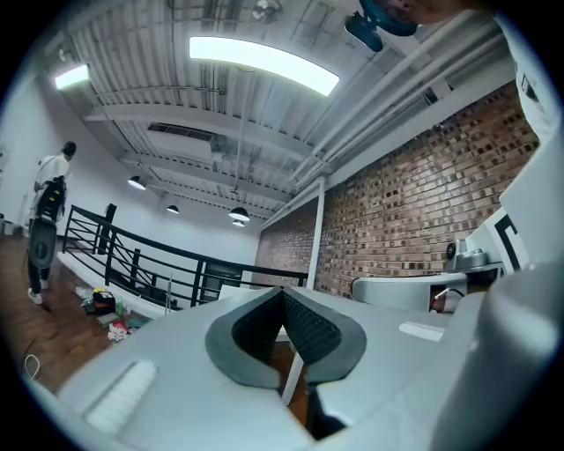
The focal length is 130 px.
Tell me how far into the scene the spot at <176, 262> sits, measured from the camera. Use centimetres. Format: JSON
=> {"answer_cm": 488.6}
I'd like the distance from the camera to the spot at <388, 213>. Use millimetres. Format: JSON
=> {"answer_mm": 1083}
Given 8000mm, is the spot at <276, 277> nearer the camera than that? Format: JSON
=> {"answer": true}
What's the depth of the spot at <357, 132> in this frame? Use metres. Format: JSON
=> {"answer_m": 1.276}
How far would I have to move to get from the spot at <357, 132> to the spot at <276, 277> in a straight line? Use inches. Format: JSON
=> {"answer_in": 137.2}
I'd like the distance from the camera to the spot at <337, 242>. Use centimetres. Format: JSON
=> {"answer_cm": 168.2}
